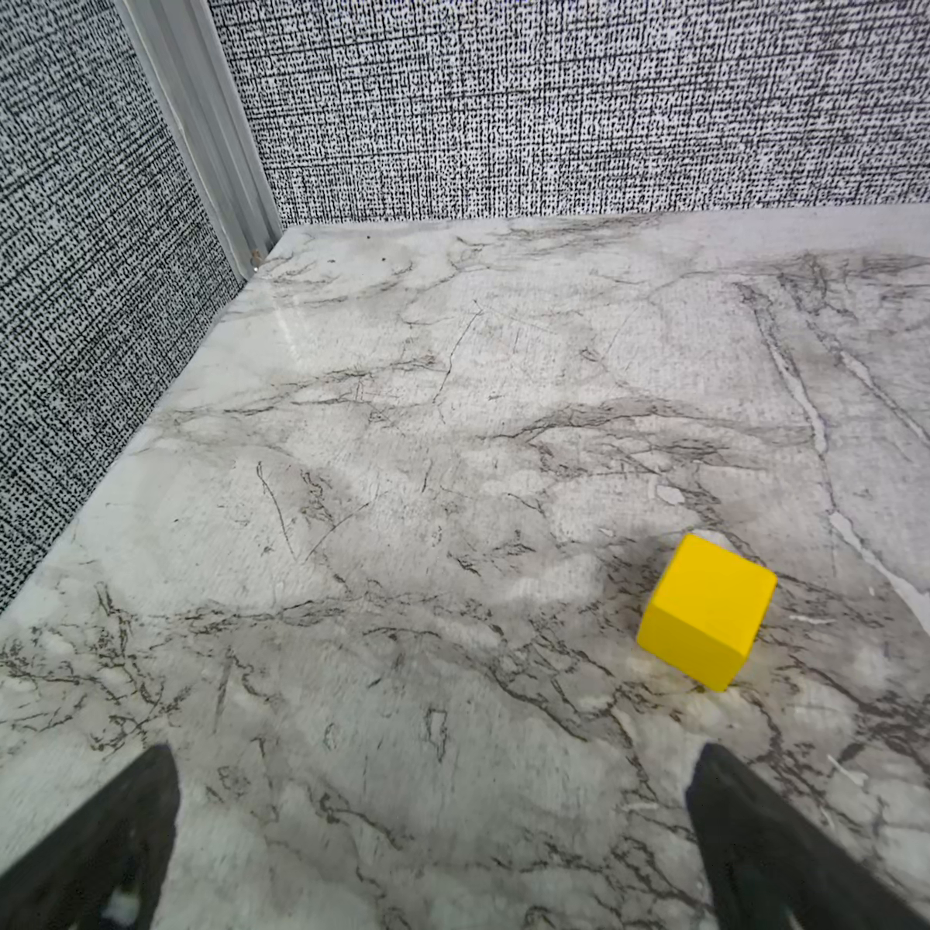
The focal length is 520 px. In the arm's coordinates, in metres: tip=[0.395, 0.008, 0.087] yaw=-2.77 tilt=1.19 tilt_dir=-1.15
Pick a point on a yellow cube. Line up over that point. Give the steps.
Yellow cube: pixel (704, 611)
Spot straight below the gripper: (458, 841)
Gap right in the picture ≈ 0.078 m
Gap up in the picture ≈ 0.049 m
Picture right, in the arm's axes = (cos(yaw), sin(yaw)) = (cos(-2.77), sin(-2.77)) = (-0.932, -0.363)
Picture up, in the arm's axes = (-sin(yaw), cos(yaw)) = (0.363, -0.932)
Move = gap right * picture right + gap up * picture up = 0.078 * (-0.932, -0.363) + 0.049 * (0.363, -0.932) = (-0.055, -0.074) m
New position = tip + move = (0.395, 0.008) + (-0.055, -0.074) = (0.340, -0.066) m
Length of the move = sqrt((-0.055)^2 + (-0.074)^2) = 0.092 m
Lined up already (within 0.02 m)? 0.092 >= 0.02, so no
